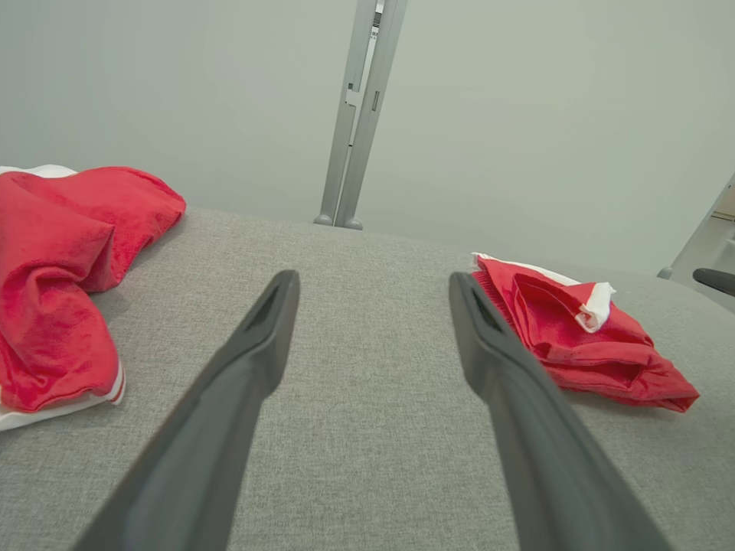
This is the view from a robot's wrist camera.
[request] Is pixel (222, 120) more in the foreground than the garment at pixel (584, 344)?
[reply] Nope
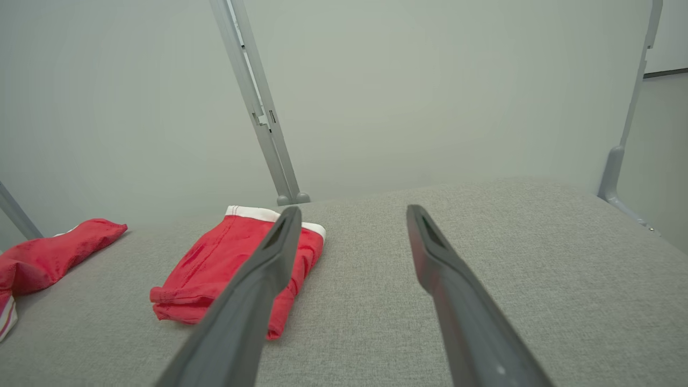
[request] Is pixel (592, 115) more in the foreground than pixel (518, 366)?
[reply] Nope
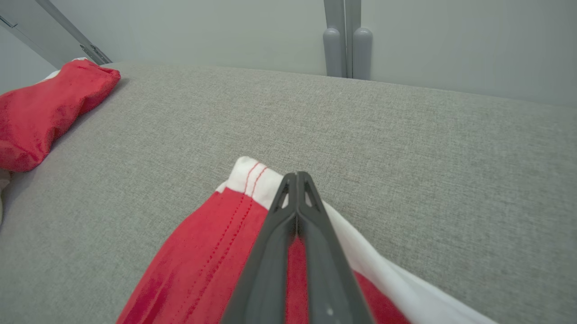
[request] Is pixel (165, 103) more in the foreground than the grey metal post at pixel (347, 44)?
[reply] Yep
